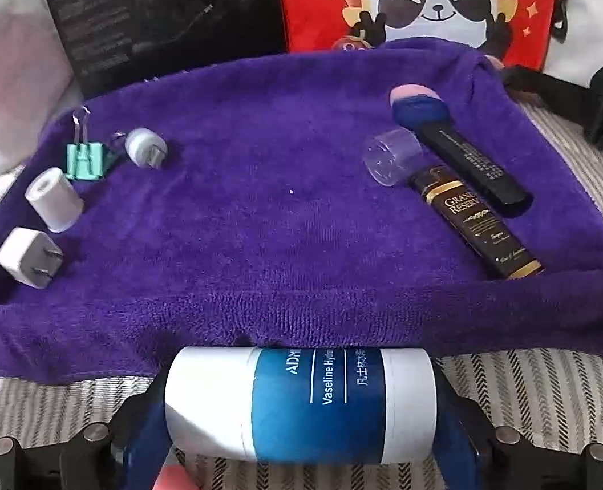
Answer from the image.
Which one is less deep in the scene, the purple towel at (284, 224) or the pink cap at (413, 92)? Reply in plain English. Checking the purple towel at (284, 224) against the pink cap at (413, 92), the one with less depth is the purple towel.
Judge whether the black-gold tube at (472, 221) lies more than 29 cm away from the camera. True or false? false
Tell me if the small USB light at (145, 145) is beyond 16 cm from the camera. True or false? true
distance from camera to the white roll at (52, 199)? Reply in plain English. From the viewpoint of this photo, the white roll at (52, 199) is 17.3 cm away.
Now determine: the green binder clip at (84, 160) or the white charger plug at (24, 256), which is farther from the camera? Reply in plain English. Depth comparison of the green binder clip at (84, 160) and the white charger plug at (24, 256): the farther is the green binder clip.
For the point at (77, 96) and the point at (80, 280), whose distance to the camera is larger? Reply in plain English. As for the point at (77, 96) and the point at (80, 280), the farther away is the point at (77, 96).
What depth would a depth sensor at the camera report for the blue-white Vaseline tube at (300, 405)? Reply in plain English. The distance from the camera to the blue-white Vaseline tube at (300, 405) is 8.2 cm.
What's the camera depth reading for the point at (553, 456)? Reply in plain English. Relative to the camera, the point at (553, 456) sits at a depth of 5.8 cm.
